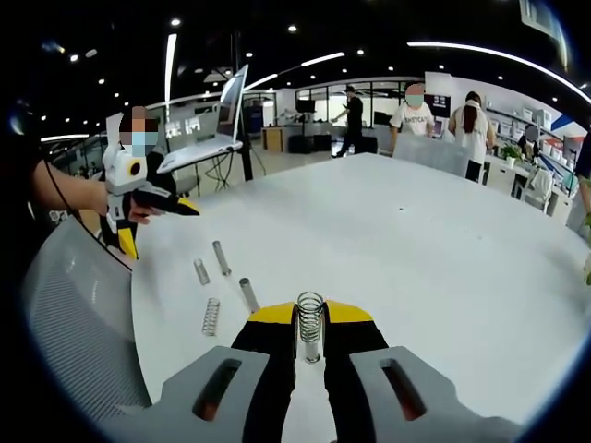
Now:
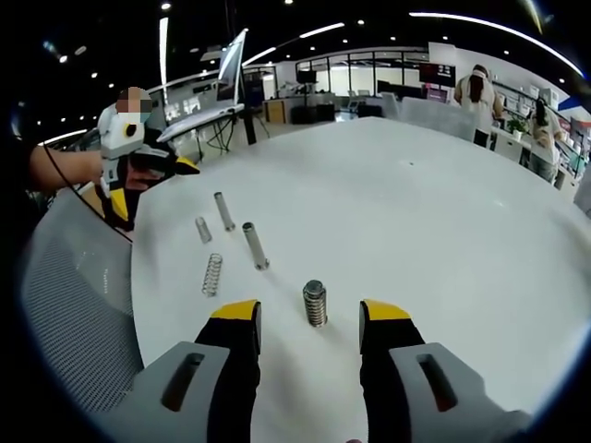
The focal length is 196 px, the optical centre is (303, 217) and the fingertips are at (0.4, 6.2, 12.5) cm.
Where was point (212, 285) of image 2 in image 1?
[211, 326]
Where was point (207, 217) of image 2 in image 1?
[205, 259]
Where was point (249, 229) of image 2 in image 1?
[246, 285]
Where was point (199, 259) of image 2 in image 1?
[198, 299]
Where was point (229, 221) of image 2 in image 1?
[226, 267]
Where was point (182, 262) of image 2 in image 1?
[182, 301]
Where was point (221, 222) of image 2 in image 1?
[218, 267]
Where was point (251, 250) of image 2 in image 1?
[247, 301]
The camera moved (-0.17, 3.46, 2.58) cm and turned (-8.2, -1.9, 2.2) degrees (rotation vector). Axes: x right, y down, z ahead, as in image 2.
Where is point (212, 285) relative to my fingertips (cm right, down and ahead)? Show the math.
Same point in image 1: (211, 326)
Lens distortion: too large to triangulate
Depth by eye: about 19.4 cm
Right of the camera: about -10.3 cm
Down from the camera: about 7.7 cm
From the fingertips = (right, down, depth) - fingertips = (-10.3, 7.7, 19.4) - (0.4, 6.2, 12.5) = (-10.7, 1.5, 6.9) cm
Between the fingers? no
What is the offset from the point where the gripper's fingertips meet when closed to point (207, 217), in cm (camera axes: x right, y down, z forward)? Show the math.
Same point in image 1: (205, 259)
Lens distortion: too large to triangulate
Depth by eye: about 30.7 cm
Right of the camera: about -16.5 cm
Down from the camera: about -0.1 cm
From the fingertips = (right, down, depth) - fingertips = (-16.5, -0.1, 30.7) - (0.4, 6.2, 12.5) = (-16.9, -6.3, 18.2) cm
Between the fingers? no
